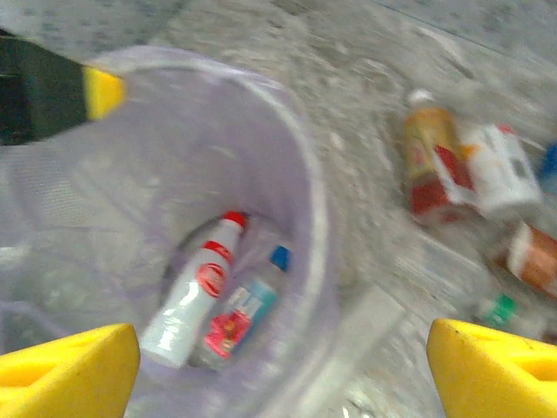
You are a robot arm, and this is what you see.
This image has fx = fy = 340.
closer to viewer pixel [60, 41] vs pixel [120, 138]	Pixel [120, 138].
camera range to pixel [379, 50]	55.7cm.
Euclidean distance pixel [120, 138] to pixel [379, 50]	44.8cm.
